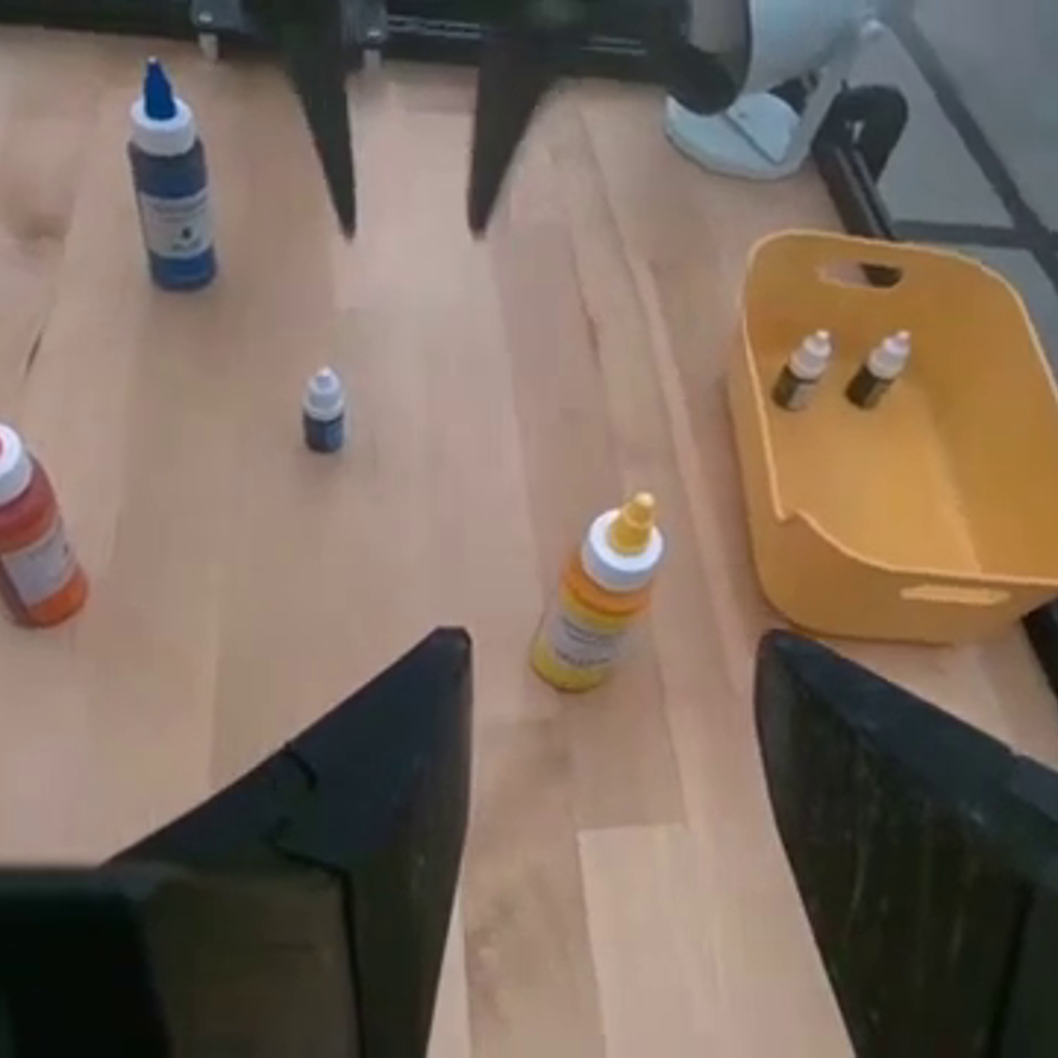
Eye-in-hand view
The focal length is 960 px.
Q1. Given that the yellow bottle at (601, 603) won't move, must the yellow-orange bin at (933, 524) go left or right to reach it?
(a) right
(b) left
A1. b

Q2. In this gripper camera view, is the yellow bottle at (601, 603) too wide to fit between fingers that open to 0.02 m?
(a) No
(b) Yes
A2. b

